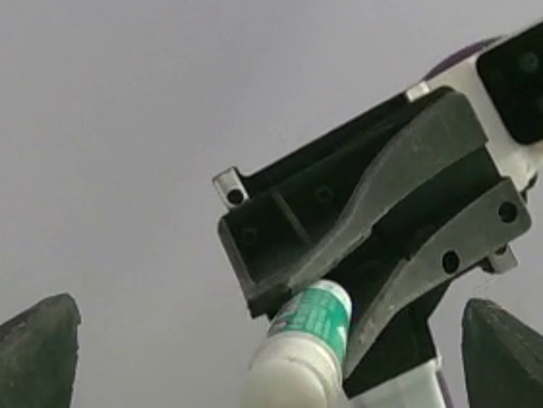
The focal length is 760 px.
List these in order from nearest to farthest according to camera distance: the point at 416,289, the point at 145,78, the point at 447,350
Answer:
the point at 416,289 → the point at 145,78 → the point at 447,350

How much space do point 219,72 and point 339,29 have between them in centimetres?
13.3

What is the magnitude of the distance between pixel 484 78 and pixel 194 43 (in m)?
0.538

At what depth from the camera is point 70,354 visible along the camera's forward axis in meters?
0.143

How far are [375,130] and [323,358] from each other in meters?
0.138

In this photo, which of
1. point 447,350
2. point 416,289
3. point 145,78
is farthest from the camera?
point 447,350

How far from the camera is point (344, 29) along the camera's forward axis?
0.795 meters

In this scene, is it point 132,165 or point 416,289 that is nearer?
point 416,289

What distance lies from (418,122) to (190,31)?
0.569m

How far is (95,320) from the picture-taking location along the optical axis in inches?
33.90

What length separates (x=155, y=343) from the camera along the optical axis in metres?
0.872

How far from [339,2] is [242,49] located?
0.111m

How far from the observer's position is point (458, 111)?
26.6 centimetres

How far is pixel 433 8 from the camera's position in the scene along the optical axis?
792 mm

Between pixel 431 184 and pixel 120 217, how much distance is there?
0.605 m

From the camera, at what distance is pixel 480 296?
87.6cm

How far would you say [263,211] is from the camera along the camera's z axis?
26.8cm

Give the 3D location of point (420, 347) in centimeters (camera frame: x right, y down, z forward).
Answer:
(8.1, 7.8, 40.8)

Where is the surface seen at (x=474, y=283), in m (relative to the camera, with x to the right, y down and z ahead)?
(0.236, 0.092, 0.870)

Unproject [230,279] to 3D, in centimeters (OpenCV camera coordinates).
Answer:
(-4.5, 8.5, 85.6)

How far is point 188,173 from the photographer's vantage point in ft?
2.712

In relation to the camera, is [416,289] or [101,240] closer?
[416,289]

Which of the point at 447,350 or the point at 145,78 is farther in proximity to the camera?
the point at 447,350
